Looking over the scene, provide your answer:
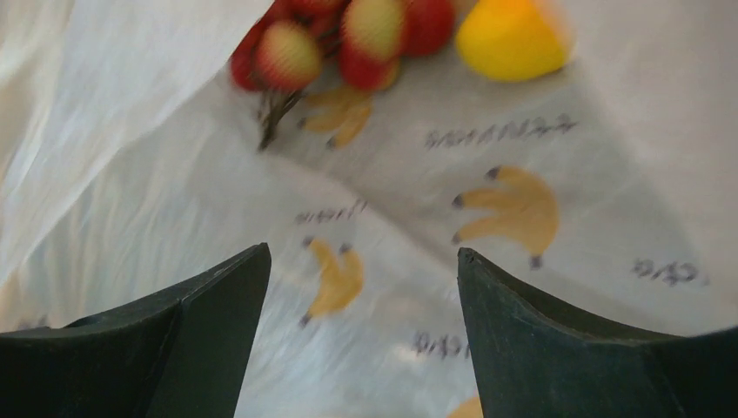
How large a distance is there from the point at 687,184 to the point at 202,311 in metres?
0.22

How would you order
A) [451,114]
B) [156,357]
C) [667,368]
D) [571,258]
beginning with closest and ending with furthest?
[667,368]
[156,357]
[571,258]
[451,114]

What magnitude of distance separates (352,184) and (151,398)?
0.647 ft

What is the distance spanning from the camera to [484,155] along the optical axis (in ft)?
0.73

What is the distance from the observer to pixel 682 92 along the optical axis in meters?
0.18

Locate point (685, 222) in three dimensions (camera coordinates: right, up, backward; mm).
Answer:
(151, -7, -182)

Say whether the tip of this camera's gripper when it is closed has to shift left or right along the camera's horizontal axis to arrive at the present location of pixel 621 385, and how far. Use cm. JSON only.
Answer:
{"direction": "right", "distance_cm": 4.0}

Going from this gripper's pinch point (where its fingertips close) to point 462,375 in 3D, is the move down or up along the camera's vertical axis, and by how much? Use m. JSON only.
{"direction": "down", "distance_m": 0.058}

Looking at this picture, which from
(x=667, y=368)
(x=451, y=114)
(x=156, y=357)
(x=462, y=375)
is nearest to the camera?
(x=667, y=368)

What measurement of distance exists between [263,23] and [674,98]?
21.8 cm

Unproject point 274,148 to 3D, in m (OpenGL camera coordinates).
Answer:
(-0.076, 0.044, -0.284)

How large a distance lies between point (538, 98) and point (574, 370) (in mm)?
184

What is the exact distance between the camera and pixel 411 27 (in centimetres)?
20.6

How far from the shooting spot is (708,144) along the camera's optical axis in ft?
0.59

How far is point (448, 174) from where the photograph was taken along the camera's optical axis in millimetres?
233

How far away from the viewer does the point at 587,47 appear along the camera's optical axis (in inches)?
7.91

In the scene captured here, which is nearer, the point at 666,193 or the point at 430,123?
the point at 666,193

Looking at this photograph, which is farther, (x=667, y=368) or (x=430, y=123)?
(x=430, y=123)

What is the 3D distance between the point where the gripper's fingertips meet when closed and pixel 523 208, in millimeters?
112

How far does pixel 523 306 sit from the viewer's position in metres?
0.09

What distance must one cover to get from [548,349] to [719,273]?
0.17 meters

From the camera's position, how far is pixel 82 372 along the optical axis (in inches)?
2.20

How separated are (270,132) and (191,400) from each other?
8.30 inches

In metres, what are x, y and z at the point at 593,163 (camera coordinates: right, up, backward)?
(0.116, 0.023, -0.199)

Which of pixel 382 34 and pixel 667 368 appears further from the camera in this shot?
pixel 382 34

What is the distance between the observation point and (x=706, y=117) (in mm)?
180

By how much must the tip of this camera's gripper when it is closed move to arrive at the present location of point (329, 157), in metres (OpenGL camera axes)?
(-0.027, 0.054, -0.120)
